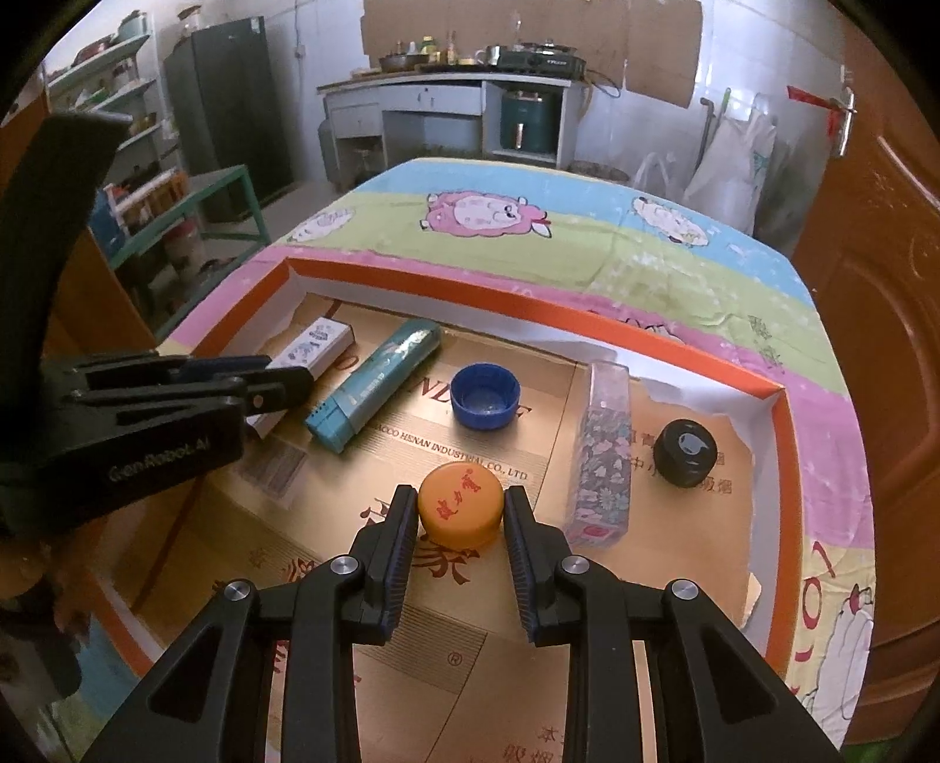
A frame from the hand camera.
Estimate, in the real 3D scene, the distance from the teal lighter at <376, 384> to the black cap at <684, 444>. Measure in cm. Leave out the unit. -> 13.8
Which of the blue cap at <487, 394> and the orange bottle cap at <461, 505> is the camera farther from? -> blue cap
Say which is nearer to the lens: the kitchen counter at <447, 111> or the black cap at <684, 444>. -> black cap
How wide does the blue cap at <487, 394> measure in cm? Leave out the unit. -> 3.0
